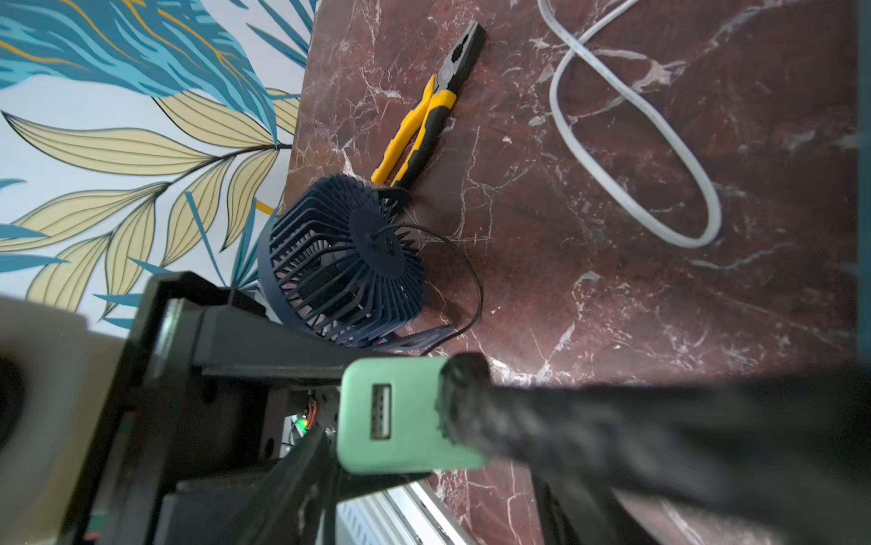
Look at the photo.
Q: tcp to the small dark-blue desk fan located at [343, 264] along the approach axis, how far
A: The small dark-blue desk fan located at [343, 264]: 13cm.
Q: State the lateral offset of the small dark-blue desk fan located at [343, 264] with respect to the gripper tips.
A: It's 6cm to the left.
